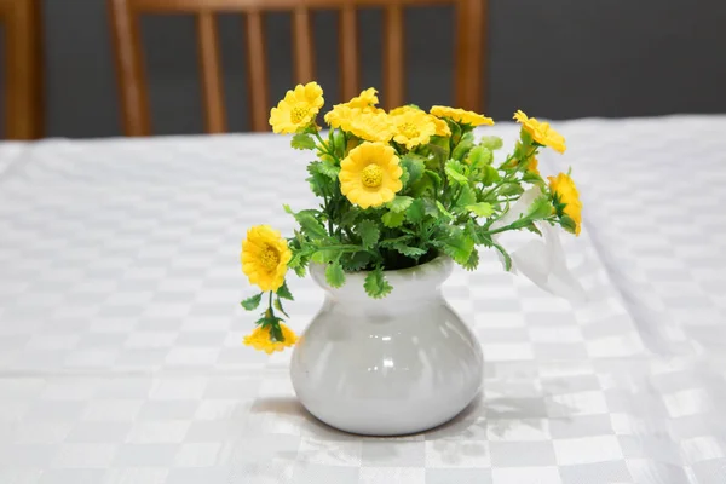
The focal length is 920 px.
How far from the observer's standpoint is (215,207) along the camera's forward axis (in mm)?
1067

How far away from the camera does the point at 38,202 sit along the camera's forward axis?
3.61ft

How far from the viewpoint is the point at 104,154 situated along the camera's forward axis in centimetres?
124

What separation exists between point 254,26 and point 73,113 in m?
1.18

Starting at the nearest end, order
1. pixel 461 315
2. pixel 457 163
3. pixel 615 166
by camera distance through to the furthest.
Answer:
pixel 457 163 → pixel 461 315 → pixel 615 166

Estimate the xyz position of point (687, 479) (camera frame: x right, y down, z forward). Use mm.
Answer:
(194, 142, 550)

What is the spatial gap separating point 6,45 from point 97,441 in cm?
108

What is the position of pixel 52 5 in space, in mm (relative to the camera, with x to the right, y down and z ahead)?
(-780, -595, 2316)

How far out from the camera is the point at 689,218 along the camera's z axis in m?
0.97

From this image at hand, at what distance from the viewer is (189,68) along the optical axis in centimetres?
234

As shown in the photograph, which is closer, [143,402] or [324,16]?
[143,402]

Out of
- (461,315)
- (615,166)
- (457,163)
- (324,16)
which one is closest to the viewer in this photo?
(457,163)

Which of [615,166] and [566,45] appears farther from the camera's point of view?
[566,45]

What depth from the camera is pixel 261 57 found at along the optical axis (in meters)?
1.41

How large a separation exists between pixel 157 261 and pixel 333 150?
441 mm

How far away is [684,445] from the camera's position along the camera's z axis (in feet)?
1.91

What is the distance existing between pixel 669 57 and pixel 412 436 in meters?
2.04

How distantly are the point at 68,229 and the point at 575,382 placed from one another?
61 cm

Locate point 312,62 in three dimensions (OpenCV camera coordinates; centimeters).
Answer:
(-8, -28, 142)

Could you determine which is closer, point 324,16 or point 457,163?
point 457,163

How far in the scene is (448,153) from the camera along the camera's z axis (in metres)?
0.55

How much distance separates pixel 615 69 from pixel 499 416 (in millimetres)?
1952

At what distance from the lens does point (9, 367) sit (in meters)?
0.72
